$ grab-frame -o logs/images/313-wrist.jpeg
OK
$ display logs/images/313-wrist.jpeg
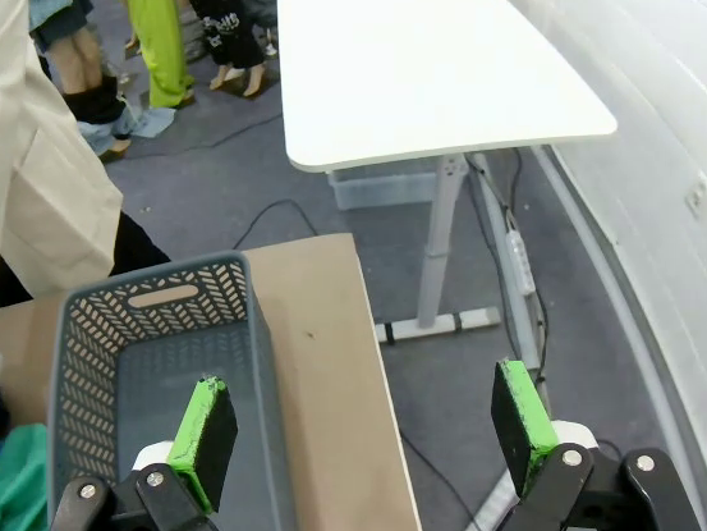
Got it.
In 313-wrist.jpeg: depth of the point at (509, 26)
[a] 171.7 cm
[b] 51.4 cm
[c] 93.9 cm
c

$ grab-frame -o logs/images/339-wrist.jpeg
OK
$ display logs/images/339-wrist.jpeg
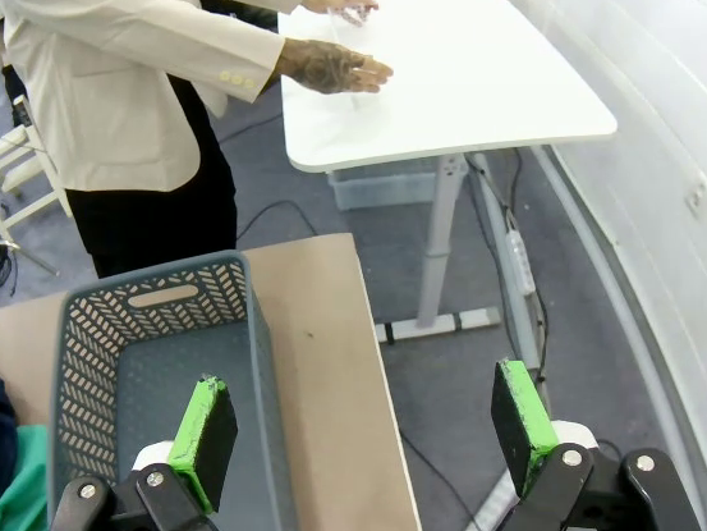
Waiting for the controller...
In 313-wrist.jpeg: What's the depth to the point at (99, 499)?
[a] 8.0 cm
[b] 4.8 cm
a

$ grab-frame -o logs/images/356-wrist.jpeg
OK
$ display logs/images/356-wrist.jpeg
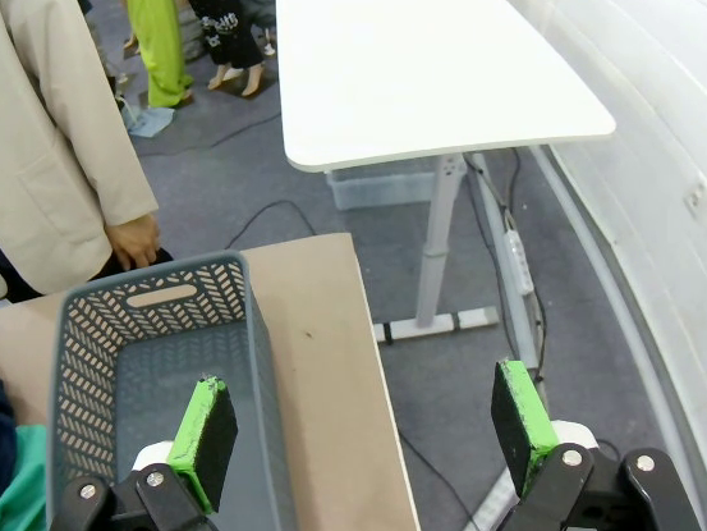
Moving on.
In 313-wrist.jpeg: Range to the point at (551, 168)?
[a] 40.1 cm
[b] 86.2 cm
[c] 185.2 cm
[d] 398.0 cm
c

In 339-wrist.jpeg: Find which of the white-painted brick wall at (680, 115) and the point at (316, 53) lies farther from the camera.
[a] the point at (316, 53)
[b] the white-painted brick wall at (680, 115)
b

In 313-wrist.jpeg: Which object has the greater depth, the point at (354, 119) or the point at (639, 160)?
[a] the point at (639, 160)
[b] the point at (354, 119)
a

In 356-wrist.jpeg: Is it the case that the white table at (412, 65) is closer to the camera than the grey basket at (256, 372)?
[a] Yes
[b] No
b

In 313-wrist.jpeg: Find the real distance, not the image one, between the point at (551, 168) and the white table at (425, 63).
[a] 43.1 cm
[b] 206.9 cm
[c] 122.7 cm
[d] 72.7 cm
c

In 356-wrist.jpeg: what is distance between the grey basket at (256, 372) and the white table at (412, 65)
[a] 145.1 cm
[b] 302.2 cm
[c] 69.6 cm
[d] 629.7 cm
c

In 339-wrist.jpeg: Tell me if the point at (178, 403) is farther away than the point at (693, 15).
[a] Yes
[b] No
b

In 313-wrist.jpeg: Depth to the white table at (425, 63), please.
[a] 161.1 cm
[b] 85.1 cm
b

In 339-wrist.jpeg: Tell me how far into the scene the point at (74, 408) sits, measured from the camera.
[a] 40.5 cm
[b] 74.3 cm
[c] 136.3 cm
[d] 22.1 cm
a

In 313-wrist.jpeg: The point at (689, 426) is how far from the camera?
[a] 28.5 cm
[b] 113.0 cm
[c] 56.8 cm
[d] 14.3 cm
b

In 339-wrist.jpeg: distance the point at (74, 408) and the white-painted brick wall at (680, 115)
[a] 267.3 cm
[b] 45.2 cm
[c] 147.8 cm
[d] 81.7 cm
c

